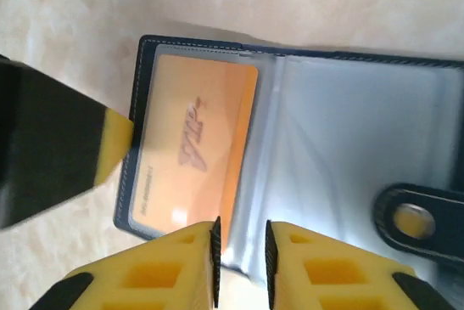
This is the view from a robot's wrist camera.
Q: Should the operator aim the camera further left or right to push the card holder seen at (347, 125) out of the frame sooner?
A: left
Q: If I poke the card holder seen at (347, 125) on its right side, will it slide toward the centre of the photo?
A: yes
